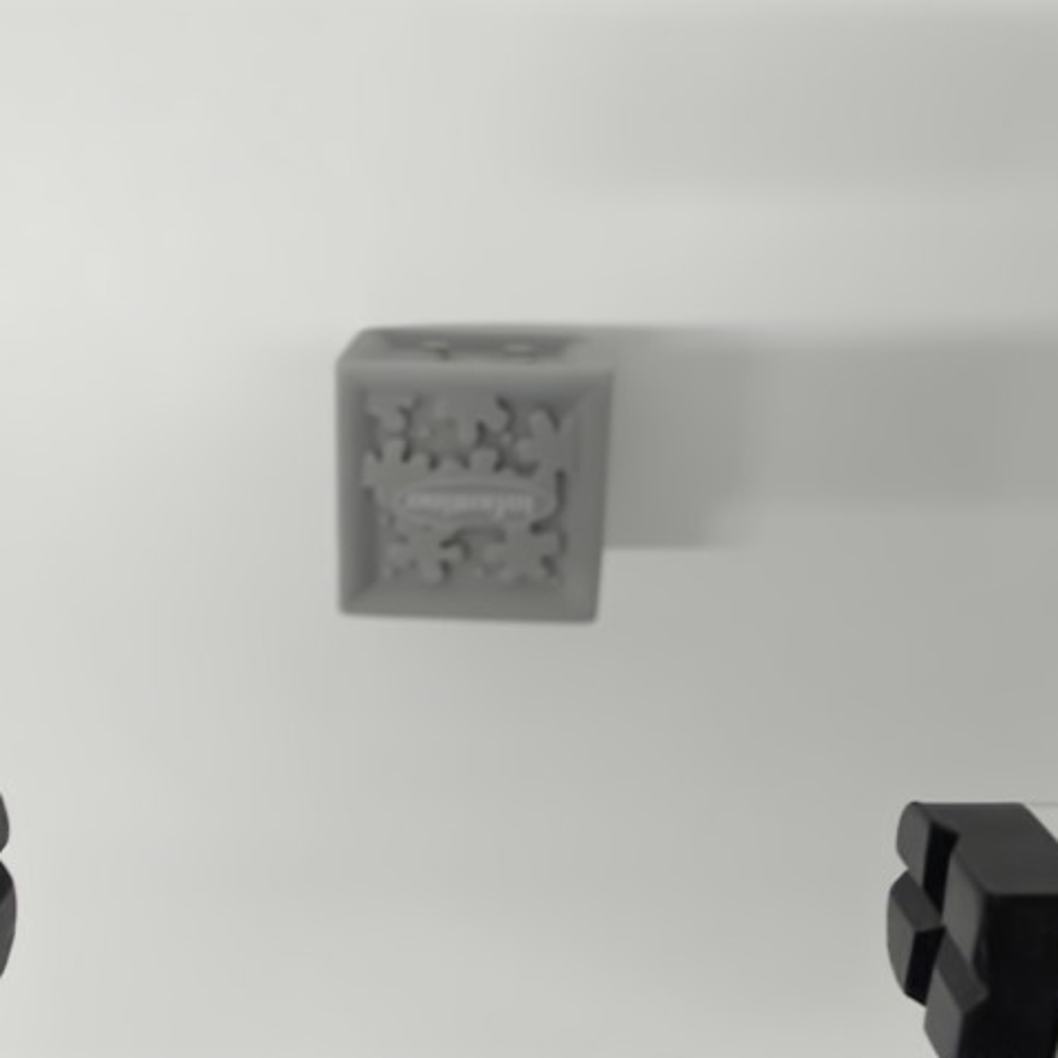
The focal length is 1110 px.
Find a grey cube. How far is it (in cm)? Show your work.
Location: (472, 428)
Opposite edges: (339, 468), (606, 477)
Apparent size = √((606 − 339)² + (477 − 468)²) = 267 px
True size ≈ 5.4 cm
Distance from the camera = focal length × true size / apparent size = 1110 × 5.4 / 267 = 22.4 cm
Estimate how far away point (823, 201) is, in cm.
25.8
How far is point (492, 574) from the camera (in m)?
0.230
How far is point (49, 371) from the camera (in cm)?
27.0
